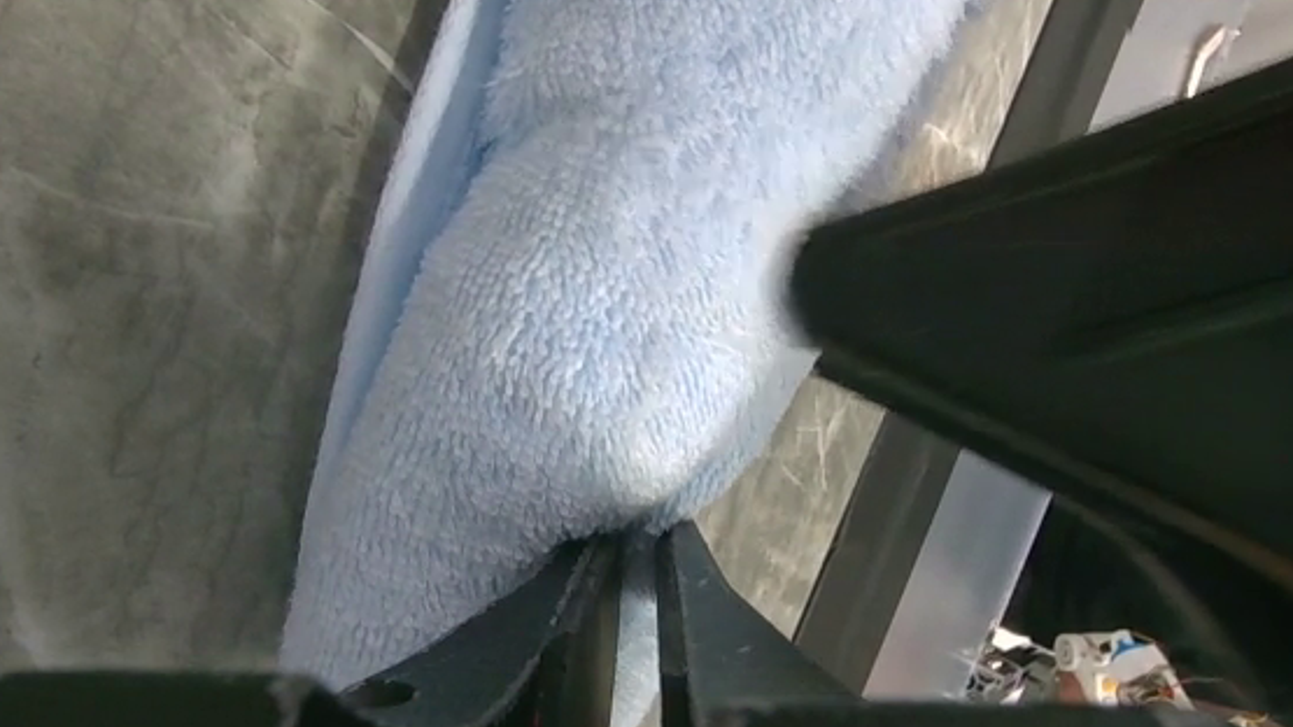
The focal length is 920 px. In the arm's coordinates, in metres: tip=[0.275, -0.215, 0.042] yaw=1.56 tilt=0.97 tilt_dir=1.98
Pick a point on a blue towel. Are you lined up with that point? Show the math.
Blue towel: at (686, 45)
Going straight down, the gripper lands at: (476, 449)
Gap right in the image ≈ 0.009 m
Gap up in the image ≈ 0.073 m
Image right, in the arm's axes = (cos(yaw), sin(yaw)) = (cos(1.56), sin(1.56)) = (0.011, 1.000)
Image up, in the arm's axes = (-sin(yaw), cos(yaw)) = (-1.000, 0.011)
Move = gap right · image right + gap up · image up = 0.009 · (0.011, 1.000) + 0.073 · (-1.000, 0.011) = (-0.073, 0.010) m
Target = tip + move = (0.275, -0.215) + (-0.073, 0.010) = (0.202, -0.205) m
Distance to move = √((-0.073)² + 0.010²) = 0.074 m
Lined up (within 0.02 m)? 0.074 ≥ 0.02, so no
